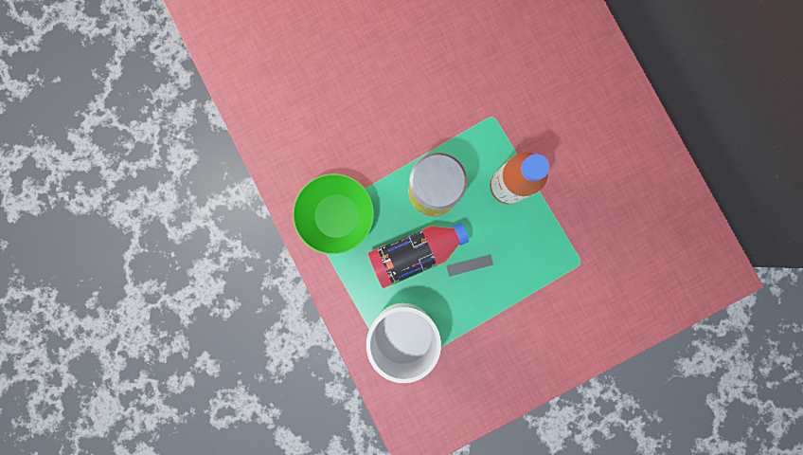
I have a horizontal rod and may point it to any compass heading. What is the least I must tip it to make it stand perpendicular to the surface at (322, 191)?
40 deg
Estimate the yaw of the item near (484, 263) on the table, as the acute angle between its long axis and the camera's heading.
75 deg
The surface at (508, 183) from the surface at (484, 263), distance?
148 mm
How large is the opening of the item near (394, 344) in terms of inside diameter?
86 mm
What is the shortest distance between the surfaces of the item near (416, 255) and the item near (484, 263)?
15 mm
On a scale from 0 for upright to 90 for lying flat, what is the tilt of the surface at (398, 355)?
90 deg
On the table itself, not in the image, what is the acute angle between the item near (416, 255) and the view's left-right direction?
23 deg
